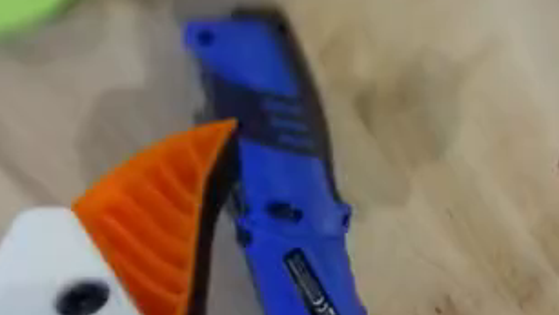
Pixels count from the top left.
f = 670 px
* **the point at <284, 264> / the screwdriver at <279, 221> distance:** 23 millimetres
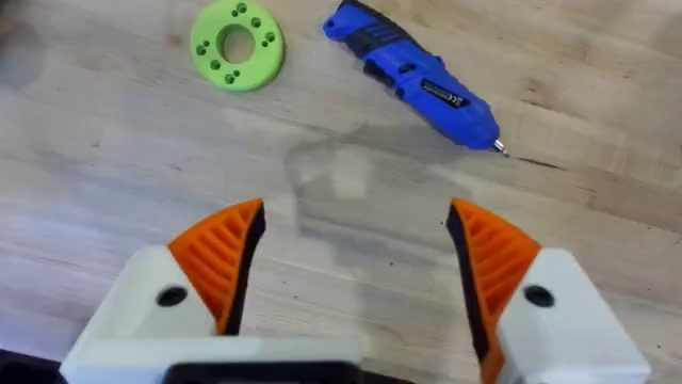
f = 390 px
* **the disc at <237, 43> / the screwdriver at <413, 78> distance:** 184 millimetres
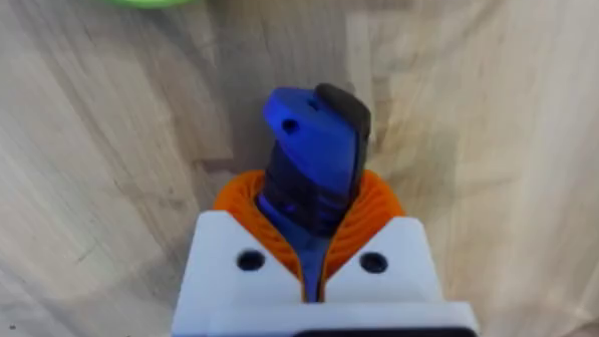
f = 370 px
* **the point at <558, 61> / the point at <564, 256> distance:** 187 millimetres
